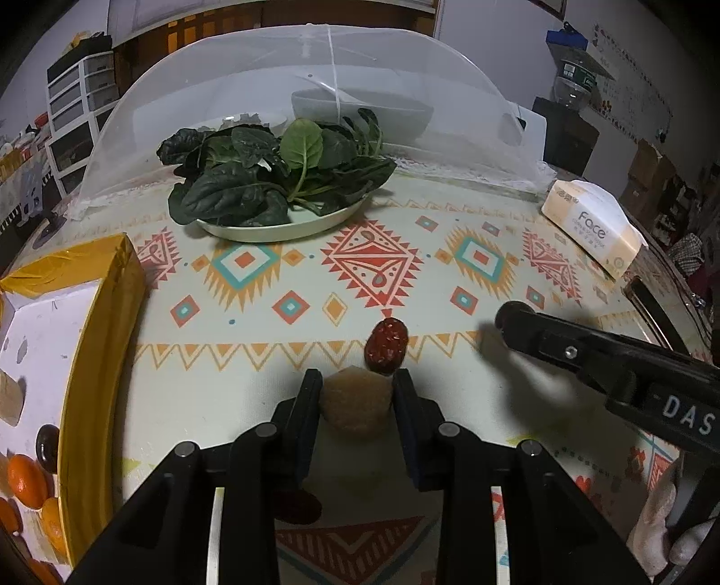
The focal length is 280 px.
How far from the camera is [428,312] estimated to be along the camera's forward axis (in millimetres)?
169

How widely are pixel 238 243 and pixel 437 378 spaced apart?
0.557 feet

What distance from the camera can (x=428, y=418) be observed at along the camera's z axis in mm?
85

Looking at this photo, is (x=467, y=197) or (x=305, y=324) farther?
(x=467, y=197)

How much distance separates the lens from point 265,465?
65 mm

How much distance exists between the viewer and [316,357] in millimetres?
143

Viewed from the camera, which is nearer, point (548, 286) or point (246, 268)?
point (246, 268)

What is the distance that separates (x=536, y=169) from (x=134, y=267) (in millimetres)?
438

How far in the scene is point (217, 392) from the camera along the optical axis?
12.3 cm

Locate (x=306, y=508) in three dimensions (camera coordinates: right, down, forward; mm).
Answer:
(-20, 79, 85)

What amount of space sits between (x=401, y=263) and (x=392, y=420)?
0.112 m

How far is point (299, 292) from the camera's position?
0.170 metres

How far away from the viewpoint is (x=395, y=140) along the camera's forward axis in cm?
27.3

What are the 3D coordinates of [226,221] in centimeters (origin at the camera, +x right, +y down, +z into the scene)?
(-9.2, -5.8, 17.1)

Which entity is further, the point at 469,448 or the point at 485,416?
the point at 485,416

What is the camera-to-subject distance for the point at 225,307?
0.516 ft

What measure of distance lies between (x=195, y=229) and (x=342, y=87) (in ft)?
1.026

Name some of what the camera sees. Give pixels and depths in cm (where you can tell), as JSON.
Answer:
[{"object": "white mesh food cover", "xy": [315, 89]}, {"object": "red date", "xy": [387, 346], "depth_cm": 13.3}, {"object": "dark round fruit", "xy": [47, 448]}, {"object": "plate", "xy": [289, 229], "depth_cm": 18.3}, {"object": "yellow box", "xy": [101, 315]}, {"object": "patterned tablecloth", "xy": [450, 288], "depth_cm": 18.5}]
